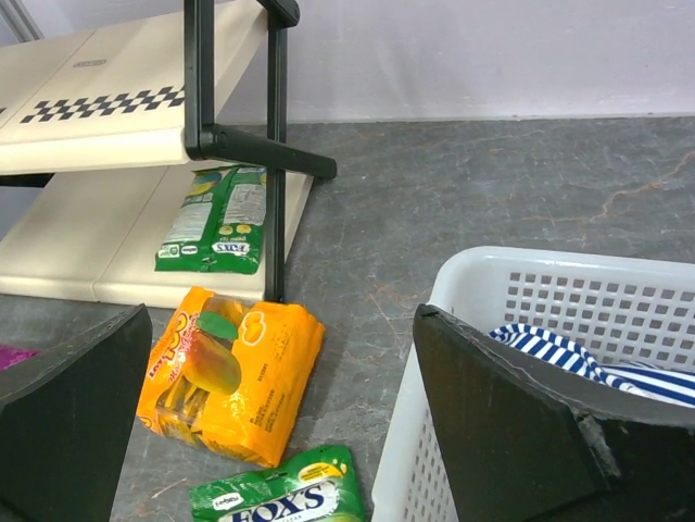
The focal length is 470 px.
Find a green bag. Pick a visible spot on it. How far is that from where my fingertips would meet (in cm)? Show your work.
Where the fingertips would meet: at (280, 315), depth ≈ 15.0 cm
Green bag: at (299, 492), depth ≈ 36.1 cm
Ahead = object depth - fingertip depth = 36.1 - 15.0 = 21.1 cm
Right of the fingertips ≈ 1.2 cm
Down from the fingertips ≈ 16.0 cm
Straight-line distance = √(ahead² + right² + down²) = √(21.1² + 1.2² + 16.0²) = 26.5 cm
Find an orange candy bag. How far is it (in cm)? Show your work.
Pixel: (235, 352)
Opposite edges: (205, 446), (250, 303)
Apparent span = √((250 - 205)² + (446 - 303)²) = 150 px
Real span ≈ 12.5 cm
Depth = focal length × real span / apparent span = 470 × 12.5 / 150 = 39.2 cm
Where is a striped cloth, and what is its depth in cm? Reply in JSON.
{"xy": [685, 388], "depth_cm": 29.3}
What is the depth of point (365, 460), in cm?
38.2
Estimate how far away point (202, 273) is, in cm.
53.7
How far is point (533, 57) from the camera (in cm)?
57.4
